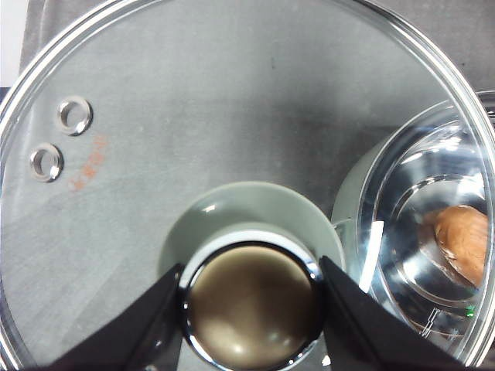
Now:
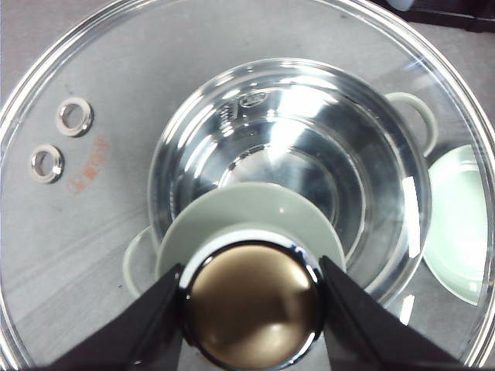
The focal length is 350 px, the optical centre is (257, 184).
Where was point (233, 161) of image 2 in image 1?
[423, 182]
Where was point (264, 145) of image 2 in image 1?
[462, 177]
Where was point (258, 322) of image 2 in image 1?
on the gripper
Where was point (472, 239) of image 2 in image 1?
out of view
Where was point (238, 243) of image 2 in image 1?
moved
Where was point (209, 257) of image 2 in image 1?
moved
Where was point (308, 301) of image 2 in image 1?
on the gripper
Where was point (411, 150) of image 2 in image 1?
out of view
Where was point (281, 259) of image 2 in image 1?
moved
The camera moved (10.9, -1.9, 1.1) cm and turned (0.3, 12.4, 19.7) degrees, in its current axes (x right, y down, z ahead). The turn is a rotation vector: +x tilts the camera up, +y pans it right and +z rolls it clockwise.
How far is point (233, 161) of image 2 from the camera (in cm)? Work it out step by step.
Same point in image 1: (423, 182)
Lens distortion: small
Corrected for the turn = (423, 182) rotated by (-0.3, -12.4, -19.7) degrees = (330, 144)
Shift in x = 330 - 233 = 97 px
Pixels from centre = 330 - 257 = 73 px
Depth = (focal length · move right - pixels from centre · move ahead) / shift = (350 · 10.9 - 73 · 1.1) / 97 = (3815 - 80.3) / 97 = 3734.7 / 97 = 38.5 cm
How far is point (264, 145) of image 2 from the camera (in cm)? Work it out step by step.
Same point in image 1: (462, 177)
Lens distortion: small
Corrected for the turn = (462, 177) rotated by (-0.3, -12.4, -19.7) degrees = (359, 129)
Shift in x = 359 - 264 = 95 px
Pixels from centre = 359 - 257 = 102 px
Depth = (focal length · move right - pixels from centre · move ahead) / shift = (350 · 10.9 - 102 · 1.1) / 95 = (3815 - 112.2) / 95 = 3702.8 / 95 = 39.0 cm
